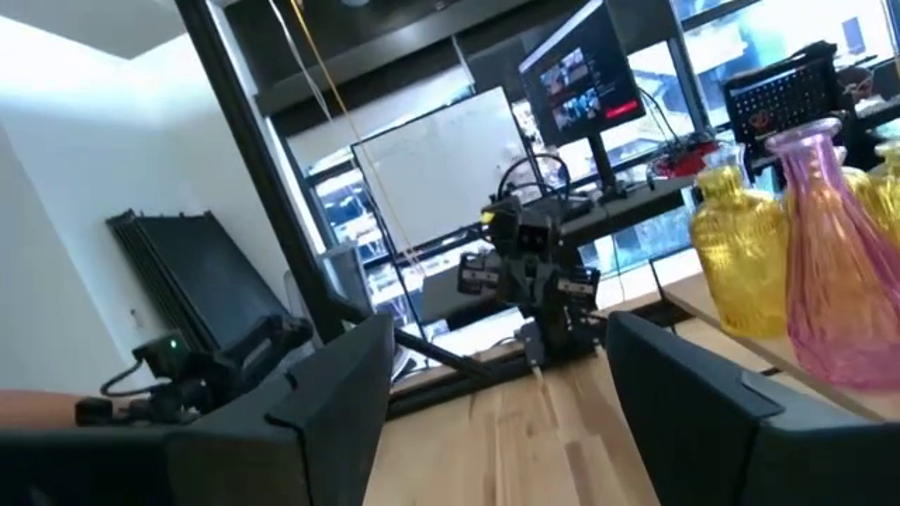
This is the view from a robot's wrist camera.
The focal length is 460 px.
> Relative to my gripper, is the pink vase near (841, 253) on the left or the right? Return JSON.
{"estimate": "right"}
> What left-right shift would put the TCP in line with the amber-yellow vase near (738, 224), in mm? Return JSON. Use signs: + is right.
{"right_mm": 196}
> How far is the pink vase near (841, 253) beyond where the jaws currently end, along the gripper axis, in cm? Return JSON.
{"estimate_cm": 13.8}
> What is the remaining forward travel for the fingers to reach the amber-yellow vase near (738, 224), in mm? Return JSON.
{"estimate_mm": 227}
